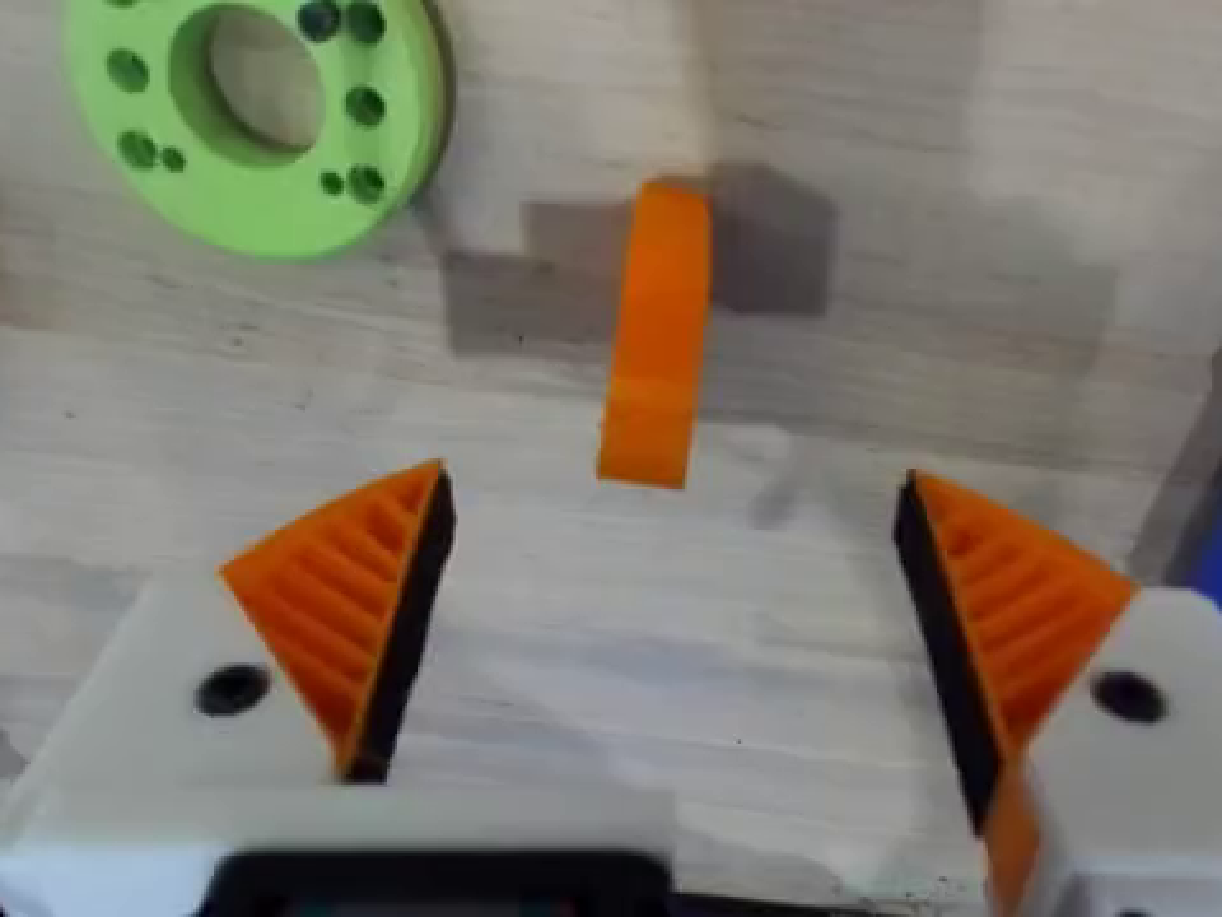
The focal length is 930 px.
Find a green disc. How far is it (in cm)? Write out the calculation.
Pixel: (276, 202)
Opposite edges: (92, 129), (444, 129)
Size in the image = 444 - 92 = 352 px
Real size: about 8.7 cm
Depth = focal length * real size / size in the image = 930 * 8.7 / 352 = 23.0 cm
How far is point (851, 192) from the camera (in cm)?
25.5
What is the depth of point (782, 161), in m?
0.252
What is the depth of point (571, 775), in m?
0.383
